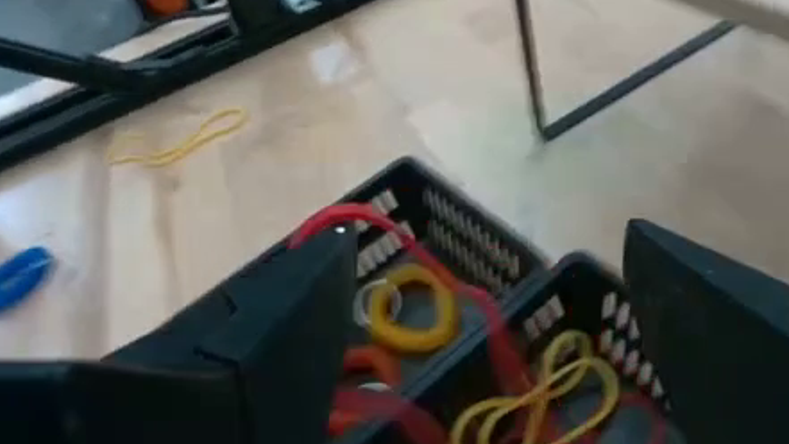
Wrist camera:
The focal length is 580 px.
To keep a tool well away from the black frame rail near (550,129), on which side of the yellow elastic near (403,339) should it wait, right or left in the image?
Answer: Left.
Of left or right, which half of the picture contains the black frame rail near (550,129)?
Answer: Right.
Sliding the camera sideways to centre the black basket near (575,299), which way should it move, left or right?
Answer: Right.
